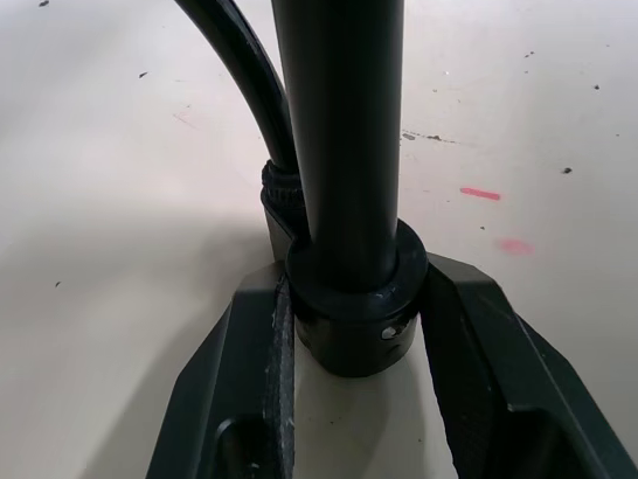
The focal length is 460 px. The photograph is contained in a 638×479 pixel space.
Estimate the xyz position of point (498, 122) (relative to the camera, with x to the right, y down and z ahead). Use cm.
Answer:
(5.7, -3.7, 14.4)

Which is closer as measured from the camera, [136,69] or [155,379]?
[155,379]

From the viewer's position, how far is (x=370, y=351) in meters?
0.088

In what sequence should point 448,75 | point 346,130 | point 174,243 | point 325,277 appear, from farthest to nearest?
point 448,75
point 174,243
point 325,277
point 346,130

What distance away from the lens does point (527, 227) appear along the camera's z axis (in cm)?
11.8

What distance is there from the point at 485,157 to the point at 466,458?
3.58 inches

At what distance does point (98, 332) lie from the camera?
105 mm

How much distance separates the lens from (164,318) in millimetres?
106

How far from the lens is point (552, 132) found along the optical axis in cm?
14.0

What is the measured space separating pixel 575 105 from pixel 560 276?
71 millimetres

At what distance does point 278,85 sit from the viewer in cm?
8.0

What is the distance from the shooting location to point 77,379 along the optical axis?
9.9 cm

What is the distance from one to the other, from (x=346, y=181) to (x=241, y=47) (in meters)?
0.030

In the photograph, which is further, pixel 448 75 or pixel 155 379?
pixel 448 75

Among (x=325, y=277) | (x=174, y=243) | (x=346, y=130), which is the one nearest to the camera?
(x=346, y=130)

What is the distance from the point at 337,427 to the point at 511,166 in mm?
88

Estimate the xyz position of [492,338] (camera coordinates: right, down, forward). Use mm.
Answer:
(25, 14, 66)

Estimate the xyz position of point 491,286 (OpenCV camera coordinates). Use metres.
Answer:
(0.028, 0.008, 0.075)

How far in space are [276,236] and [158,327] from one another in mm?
36

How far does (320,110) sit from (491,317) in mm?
40

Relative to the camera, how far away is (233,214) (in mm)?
122

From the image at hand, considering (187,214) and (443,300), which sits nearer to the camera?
(443,300)

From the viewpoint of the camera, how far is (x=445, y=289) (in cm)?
7.8
